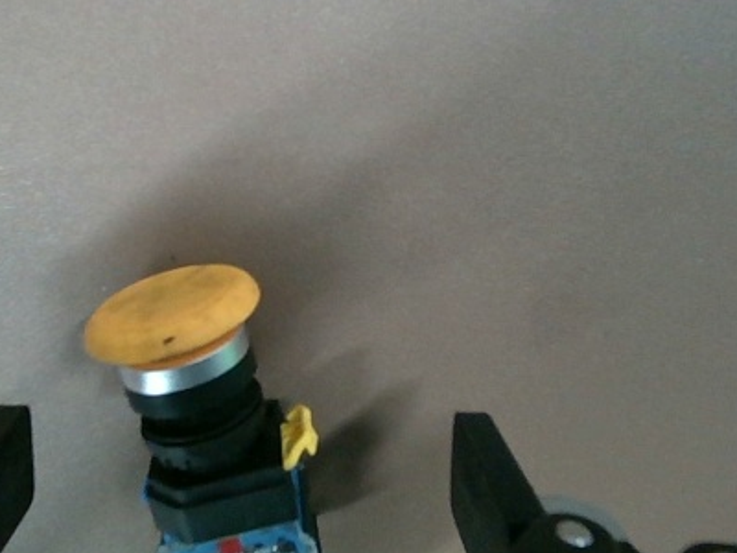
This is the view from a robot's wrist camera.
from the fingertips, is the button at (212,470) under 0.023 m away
Yes.
